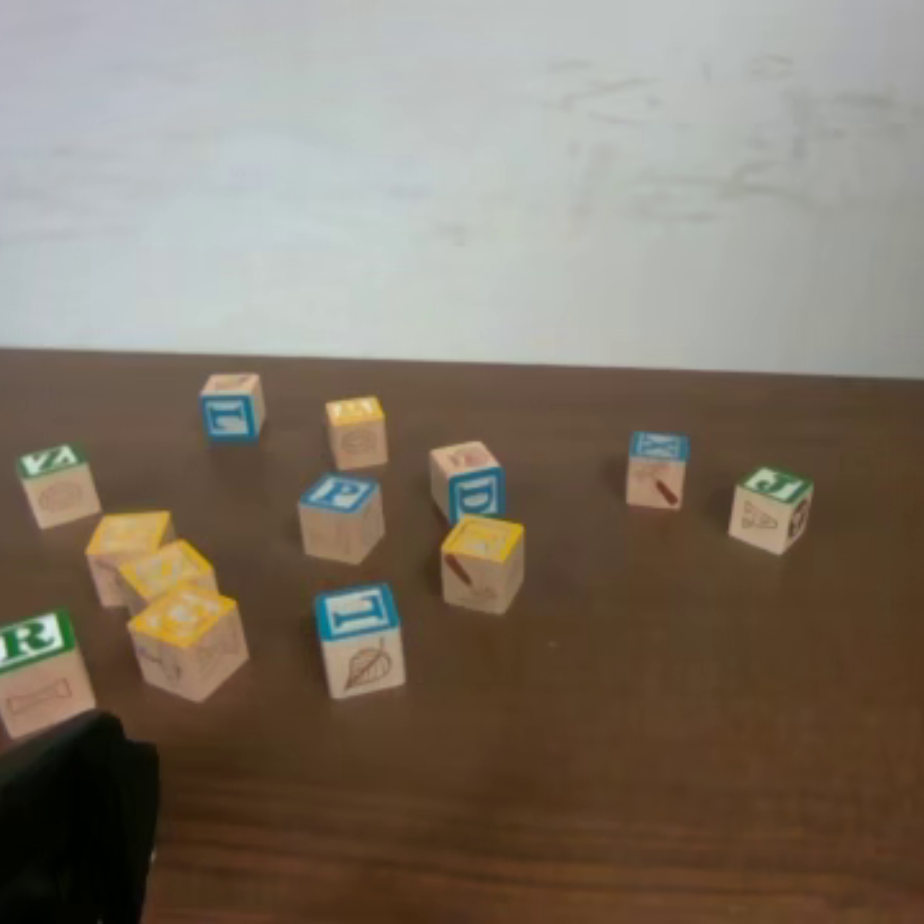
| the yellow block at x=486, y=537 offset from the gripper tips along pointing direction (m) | 0.255 |
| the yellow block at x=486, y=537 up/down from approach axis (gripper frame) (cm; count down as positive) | 11.7 |
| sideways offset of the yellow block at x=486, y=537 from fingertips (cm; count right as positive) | -2.6 |
